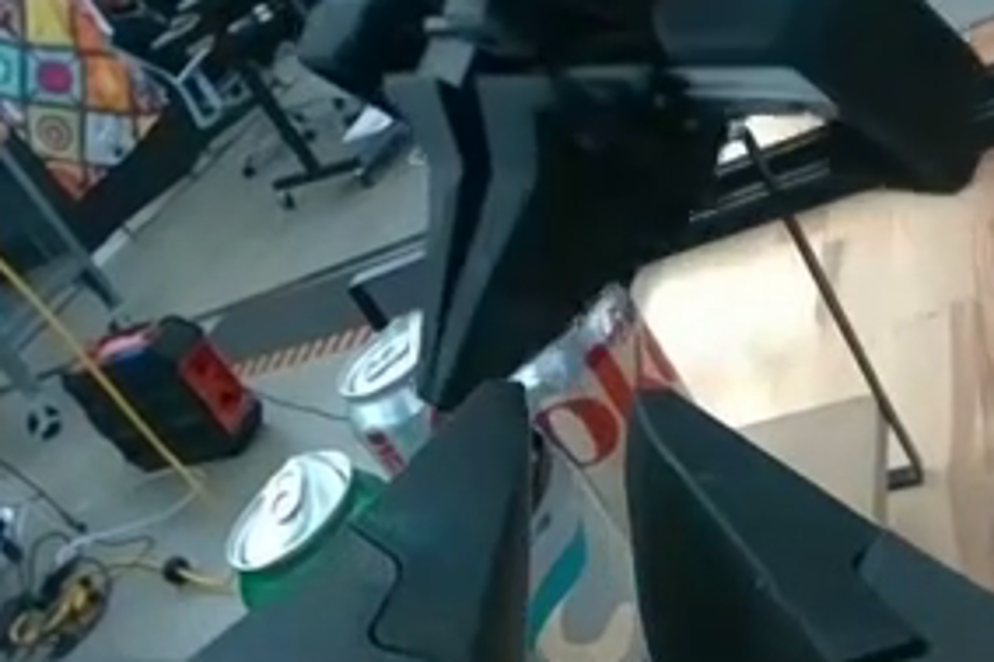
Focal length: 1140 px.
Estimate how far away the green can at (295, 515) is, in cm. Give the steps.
Real span ≈ 5.2 cm
Endpoints: (239, 572), (348, 463)
Span in pixels = sqrt((348 - 239)^2 + (572 - 463)^2) = 154 px
Depth = focal length * real span / span in pixels = 1140 * 5.2 / 154 = 38.5 cm
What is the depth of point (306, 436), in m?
2.887
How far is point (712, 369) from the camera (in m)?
0.641
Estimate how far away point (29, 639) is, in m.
2.781
